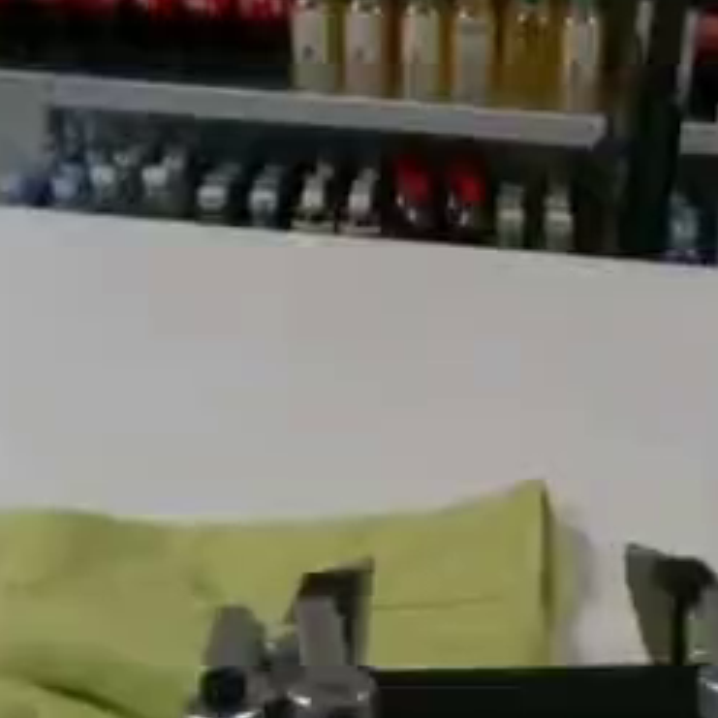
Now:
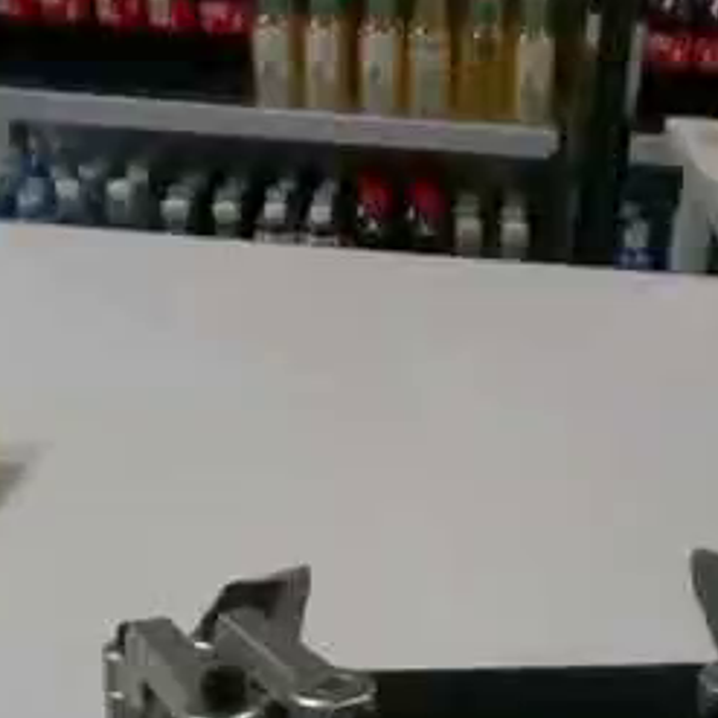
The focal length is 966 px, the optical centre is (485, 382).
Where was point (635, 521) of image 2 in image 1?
[708, 548]
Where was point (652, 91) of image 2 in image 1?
[705, 77]
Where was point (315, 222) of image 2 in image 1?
[354, 211]
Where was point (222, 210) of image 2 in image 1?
[260, 199]
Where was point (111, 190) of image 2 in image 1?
[147, 177]
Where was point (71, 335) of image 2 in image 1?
[94, 331]
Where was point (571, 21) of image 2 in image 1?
[620, 3]
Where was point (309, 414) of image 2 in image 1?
[348, 421]
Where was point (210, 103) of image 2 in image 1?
[248, 88]
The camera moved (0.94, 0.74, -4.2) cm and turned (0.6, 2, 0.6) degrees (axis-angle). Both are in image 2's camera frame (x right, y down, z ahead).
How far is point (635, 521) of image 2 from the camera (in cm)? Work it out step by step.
Match in image 1: (708, 548)
Lens distortion: small
Corrected for the turn = (708, 548) rotated by (-0.6, -2, -0.6) degrees = (675, 555)
Shift in x = 675 - 635 = 40 px
Pixels from centre = 675 - 485 = 190 px
Depth = (focal length * move right - pixels from centre * move ahead) / shift = (966 * 0.94 - 190 * (-4.2)) / 40 = (908.04 - (-798)) / 40 = 1706.04 / 40 = 42.7 cm
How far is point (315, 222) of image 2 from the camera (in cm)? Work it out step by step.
Match in image 1: (354, 211)
Lens distortion: small
Corrected for the turn = (354, 211) rotated by (-0.6, -2, -0.6) degrees = (318, 222)
Shift in x = 318 - 315 = 3 px, too small to triangulate
Estimated depth ≈ 141.1 cm
